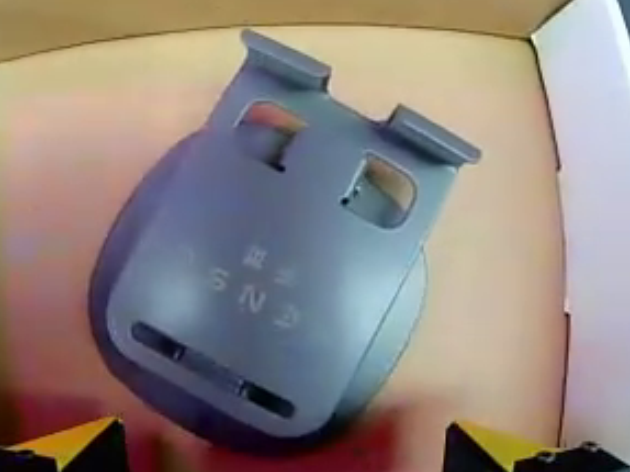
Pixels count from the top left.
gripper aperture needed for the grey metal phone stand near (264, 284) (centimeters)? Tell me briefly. 8.1 centimeters wide.
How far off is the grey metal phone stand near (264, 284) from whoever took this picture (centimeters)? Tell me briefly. Close to 10.0 centimeters.
